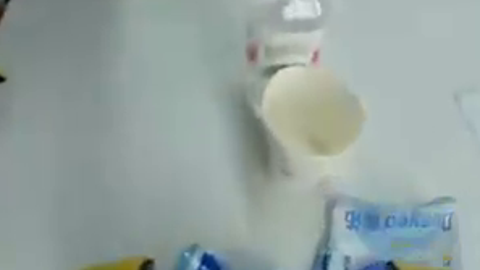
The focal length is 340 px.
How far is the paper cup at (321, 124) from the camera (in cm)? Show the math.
Real span ≈ 6.4 cm
Opposite edges: (264, 124), (362, 124)
Span in the image = 362 - 264 = 98 px
Distance from the camera = focal length × real span / span in the image = 340 × 6.4 / 98 = 22.2 cm
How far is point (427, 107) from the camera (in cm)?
32.5
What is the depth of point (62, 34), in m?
0.37
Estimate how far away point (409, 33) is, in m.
0.39
